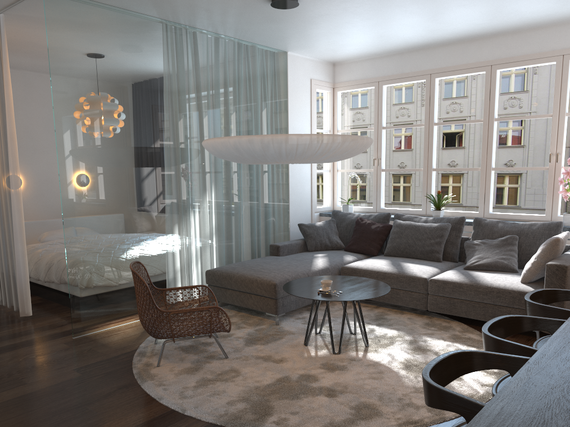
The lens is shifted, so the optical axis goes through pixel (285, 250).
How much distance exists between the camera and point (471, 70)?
544 cm

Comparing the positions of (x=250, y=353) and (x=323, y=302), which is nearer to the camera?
(x=250, y=353)

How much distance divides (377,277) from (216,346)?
5.77 ft

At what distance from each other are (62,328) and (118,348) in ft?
2.85

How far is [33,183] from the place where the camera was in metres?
6.97

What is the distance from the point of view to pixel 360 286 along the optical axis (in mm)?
3891

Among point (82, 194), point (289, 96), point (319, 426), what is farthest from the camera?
point (289, 96)

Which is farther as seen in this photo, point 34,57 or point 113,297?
point 34,57

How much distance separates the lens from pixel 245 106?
5.44 m

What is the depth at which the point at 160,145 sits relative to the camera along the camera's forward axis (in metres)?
4.67

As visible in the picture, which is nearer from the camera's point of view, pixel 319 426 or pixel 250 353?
pixel 319 426

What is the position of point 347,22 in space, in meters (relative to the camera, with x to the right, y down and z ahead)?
(0.60, -2.20, 4.75)

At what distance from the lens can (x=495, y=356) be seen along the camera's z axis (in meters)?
1.93

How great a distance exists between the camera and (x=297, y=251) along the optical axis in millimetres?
5795

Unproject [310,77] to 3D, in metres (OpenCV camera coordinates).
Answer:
(0.33, -2.21, 6.25)

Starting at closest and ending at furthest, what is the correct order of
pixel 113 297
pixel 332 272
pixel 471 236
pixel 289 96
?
pixel 113 297, pixel 332 272, pixel 471 236, pixel 289 96

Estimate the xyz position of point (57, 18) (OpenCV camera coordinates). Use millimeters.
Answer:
(-1775, -1812, 3843)

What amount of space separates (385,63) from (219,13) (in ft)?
8.20

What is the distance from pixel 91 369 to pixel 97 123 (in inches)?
80.4

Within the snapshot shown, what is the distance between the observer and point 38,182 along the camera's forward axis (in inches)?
277

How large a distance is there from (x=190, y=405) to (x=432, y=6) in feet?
12.6

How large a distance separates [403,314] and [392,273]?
1.32 ft

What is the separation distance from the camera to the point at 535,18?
4.71 meters
